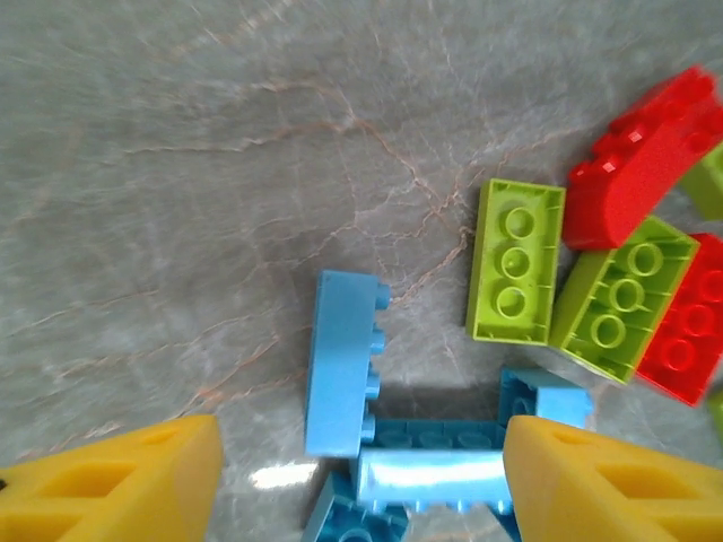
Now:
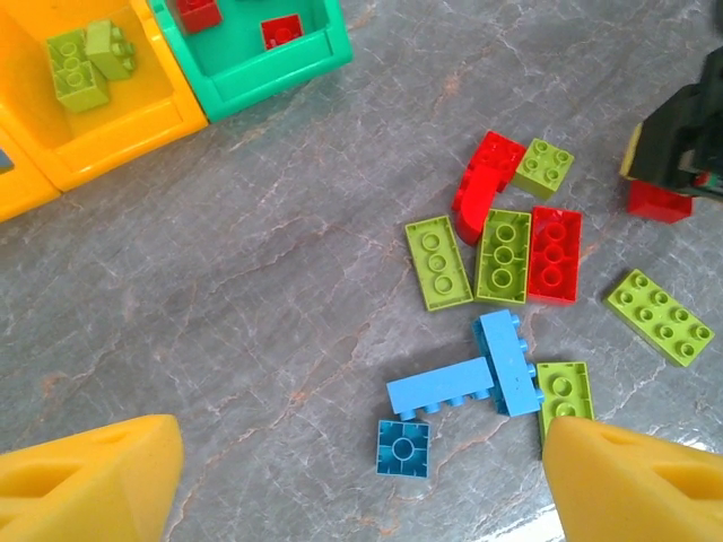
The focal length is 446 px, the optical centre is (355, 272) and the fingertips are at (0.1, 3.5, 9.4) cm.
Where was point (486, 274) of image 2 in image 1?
[585, 316]
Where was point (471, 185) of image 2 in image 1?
[639, 158]
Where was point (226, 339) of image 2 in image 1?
[109, 259]
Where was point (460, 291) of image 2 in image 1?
[528, 321]
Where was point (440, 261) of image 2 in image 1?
[518, 260]
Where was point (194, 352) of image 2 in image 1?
[43, 263]
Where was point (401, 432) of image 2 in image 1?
[359, 521]
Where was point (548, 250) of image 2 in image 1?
[692, 311]
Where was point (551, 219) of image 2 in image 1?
[719, 264]
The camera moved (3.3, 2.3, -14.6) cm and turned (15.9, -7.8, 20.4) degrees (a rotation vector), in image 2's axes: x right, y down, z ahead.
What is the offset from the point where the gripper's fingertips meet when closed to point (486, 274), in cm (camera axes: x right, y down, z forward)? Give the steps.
In image 1: (585, 316)
Lens distortion: small
With the camera's turn undone = (585, 316) rotated by (-15.9, 7.8, -20.4) degrees = (704, 346)
Shift in x = 704 - 486 = 218 px
Pixels from centre = 704 - 355 = 349 px
Depth = (focal length * move right - pixels from centre * move ahead) / shift = (446 * 3.3 - 349 * (-14.6)) / 218 = (1471.8 - (-5095.4)) / 218 = 6567.2 / 218 = 30.1 cm
Right of the camera = (x - centre x) * depth / focal length = (486 - 355) * 30.1 / 446 = 8.8 cm
Down from the camera = (y - centre y) * depth / focal length = (274 - 272) * 30.1 / 446 = 0.1 cm
From the fingertips = (right, down, depth) - fingertips = (8.8, 0.1, 30.1) - (0.1, 3.5, 9.4) = (8.7, -3.4, 20.7) cm
Between the fingers? no
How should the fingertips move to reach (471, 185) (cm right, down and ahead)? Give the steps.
In image 1: (639, 158)
Lens distortion: small
With the camera's turn undone = (639, 158) rotated by (-15.9, 7.8, -20.4) degrees = (670, 173)
Shift in x = 670 - 471 = 199 px
Pixels from centre = 670 - 355 = 315 px
Depth = (focal length * move right - pixels from centre * move ahead) / shift = (446 * 3.3 - 315 * (-14.6)) / 199 = (1471.8 - (-4599)) / 199 = 6070.8 / 199 = 30.5 cm
Right of the camera = (x - centre x) * depth / focal length = (471 - 355) * 30.5 / 446 = 7.9 cm
Down from the camera = (y - centre y) * depth / focal length = (185 - 272) * 30.5 / 446 = -5.9 cm
From the fingertips = (right, down, depth) - fingertips = (7.9, -5.9, 30.5) - (0.1, 3.5, 9.4) = (7.8, -9.4, 21.1) cm
Between the fingers? no
